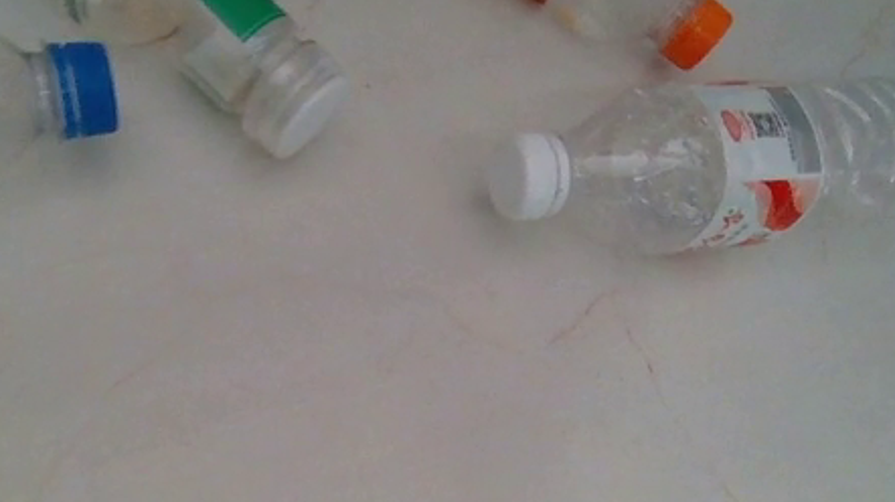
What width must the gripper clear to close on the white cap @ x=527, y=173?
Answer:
3.2 centimeters
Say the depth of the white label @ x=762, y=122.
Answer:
29.7 centimeters
